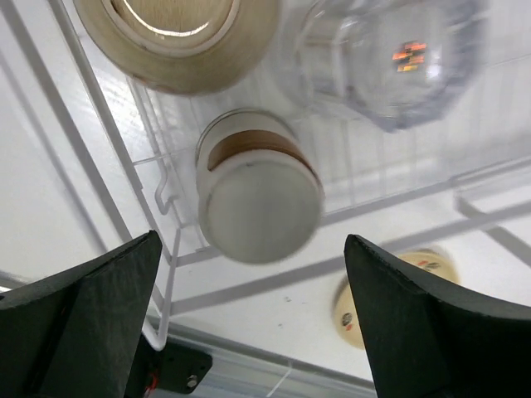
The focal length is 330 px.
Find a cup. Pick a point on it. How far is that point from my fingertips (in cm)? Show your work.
Where the fingertips would meet: pixel (251, 239), depth ≈ 14.9 cm
Cup: pixel (259, 186), depth ≈ 15.6 cm
Forward = object depth - fingertip depth = 15.6 - 14.9 = 0.7 cm
Right of the fingertips ≈ 0.3 cm
Down from the fingertips ≈ -2.4 cm
Straight-line distance = sqrt(forward^2 + right^2 + down^2) = sqrt(0.7^2 + 0.3^2 + (-2.4)^2) = 2.5 cm
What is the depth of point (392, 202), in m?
0.328
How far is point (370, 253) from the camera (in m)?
0.117
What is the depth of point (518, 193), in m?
0.347
